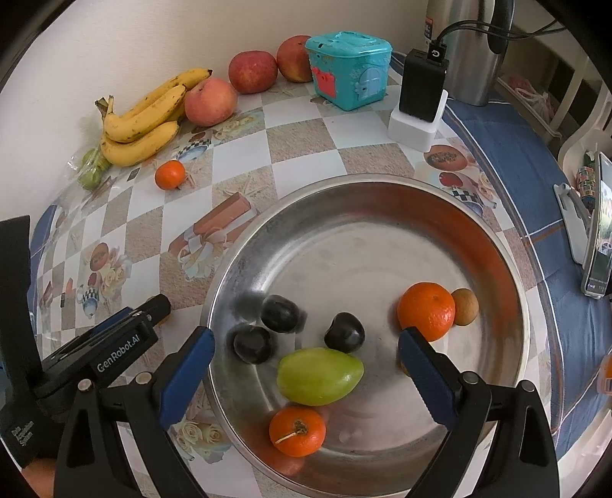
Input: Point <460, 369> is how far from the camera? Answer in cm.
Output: Point <460, 369> sits about 13.6 centimeters away.
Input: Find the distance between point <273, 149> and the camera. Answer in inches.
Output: It's about 8.9 inches away.
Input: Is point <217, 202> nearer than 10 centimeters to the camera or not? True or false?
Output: False
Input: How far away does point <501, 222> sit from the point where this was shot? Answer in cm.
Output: 16.6 centimeters from the camera.
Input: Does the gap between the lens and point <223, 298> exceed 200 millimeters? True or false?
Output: False
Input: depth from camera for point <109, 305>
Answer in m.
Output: Maybe 0.205 meters.
